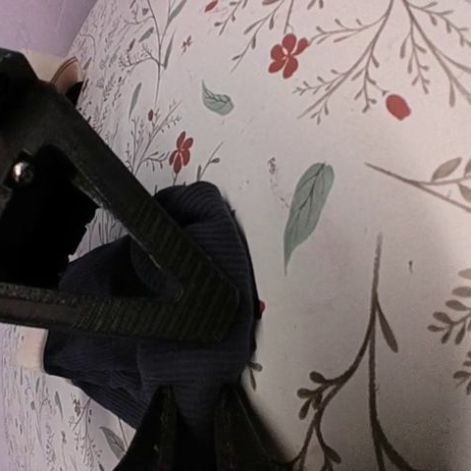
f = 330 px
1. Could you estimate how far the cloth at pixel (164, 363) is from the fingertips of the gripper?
The cloth at pixel (164, 363) is 18 millimeters away.
